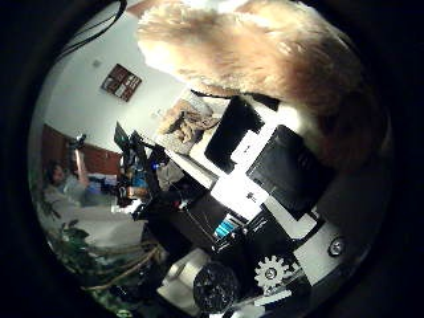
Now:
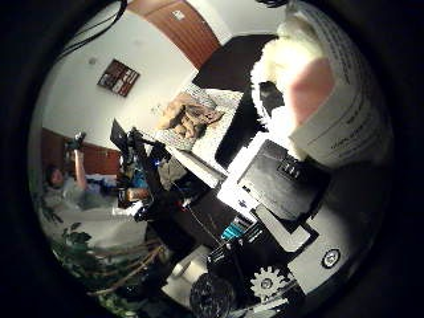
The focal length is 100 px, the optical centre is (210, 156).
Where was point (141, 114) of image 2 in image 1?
[141, 119]
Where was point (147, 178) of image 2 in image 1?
[147, 178]
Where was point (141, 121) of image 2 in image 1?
[141, 125]
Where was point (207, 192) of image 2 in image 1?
[202, 195]
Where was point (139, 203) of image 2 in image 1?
[138, 201]
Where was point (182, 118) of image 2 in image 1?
[180, 124]
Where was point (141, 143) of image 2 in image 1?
[141, 146]
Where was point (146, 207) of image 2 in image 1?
[145, 205]
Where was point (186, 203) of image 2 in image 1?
[183, 204]
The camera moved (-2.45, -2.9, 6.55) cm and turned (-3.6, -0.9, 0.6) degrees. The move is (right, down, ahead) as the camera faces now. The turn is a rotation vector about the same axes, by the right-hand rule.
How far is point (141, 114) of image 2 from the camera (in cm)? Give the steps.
Match in image 1: (141, 119)
Lens distortion: too large to triangulate
Depth ≈ 174.8 cm
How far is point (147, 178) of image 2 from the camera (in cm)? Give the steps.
Match in image 1: (147, 178)
Lens distortion: too large to triangulate
Depth ≈ 67.4 cm
